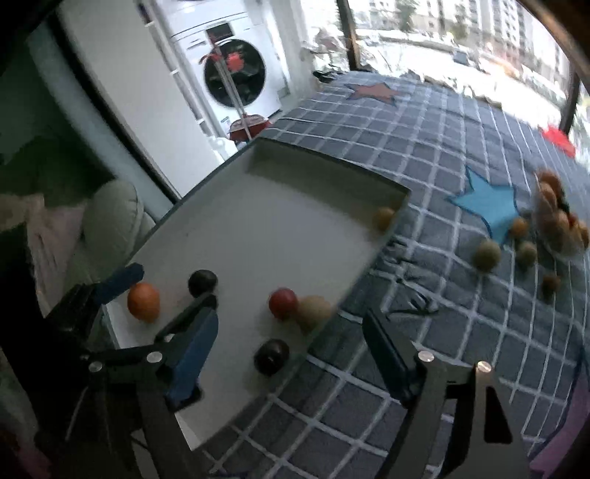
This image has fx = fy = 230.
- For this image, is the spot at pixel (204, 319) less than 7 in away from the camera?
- Yes
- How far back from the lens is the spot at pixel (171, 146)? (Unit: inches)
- 29.5 in
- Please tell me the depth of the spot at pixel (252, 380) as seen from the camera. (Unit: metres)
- 0.154 m
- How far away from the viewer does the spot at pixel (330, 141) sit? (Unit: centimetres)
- 28.6 cm
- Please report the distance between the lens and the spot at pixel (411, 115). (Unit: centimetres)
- 28.8 cm
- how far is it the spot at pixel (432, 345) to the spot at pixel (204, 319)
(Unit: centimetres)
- 15.8 cm
